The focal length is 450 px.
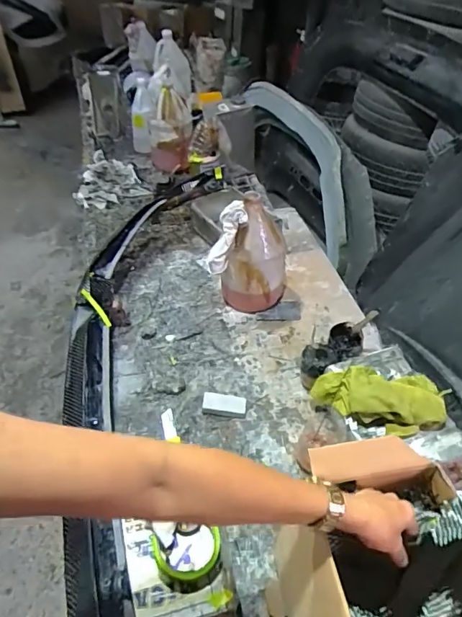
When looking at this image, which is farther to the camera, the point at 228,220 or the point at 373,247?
the point at 373,247

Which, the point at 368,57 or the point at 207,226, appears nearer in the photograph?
the point at 207,226

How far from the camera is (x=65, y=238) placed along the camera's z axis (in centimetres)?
245.7

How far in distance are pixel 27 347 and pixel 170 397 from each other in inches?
55.93

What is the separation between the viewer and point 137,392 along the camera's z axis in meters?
0.947

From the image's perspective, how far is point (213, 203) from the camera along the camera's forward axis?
1.379m

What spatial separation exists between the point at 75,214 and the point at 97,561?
7.458ft

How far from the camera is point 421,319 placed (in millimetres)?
1786

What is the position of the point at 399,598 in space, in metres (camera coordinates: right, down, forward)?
(0.210, 0.361, 0.559)

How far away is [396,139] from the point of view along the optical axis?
2.410 m

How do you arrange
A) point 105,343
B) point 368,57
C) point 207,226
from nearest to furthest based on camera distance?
point 105,343
point 207,226
point 368,57

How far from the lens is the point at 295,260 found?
4.280 ft

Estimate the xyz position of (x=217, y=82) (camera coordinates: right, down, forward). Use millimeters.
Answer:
(-62, -1047, 2082)

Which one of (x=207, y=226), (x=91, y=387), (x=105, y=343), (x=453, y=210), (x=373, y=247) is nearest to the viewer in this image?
(x=91, y=387)

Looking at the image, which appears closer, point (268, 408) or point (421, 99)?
point (268, 408)

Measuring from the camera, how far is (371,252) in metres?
2.105

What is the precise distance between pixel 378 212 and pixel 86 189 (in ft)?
5.677

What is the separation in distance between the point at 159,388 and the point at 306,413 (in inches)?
12.14

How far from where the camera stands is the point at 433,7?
1972 mm

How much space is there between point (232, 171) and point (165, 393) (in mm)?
1013

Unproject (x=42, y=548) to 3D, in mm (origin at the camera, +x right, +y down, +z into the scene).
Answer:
(-602, 768, 1436)

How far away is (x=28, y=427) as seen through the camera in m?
0.333

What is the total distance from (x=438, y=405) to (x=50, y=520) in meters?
1.333
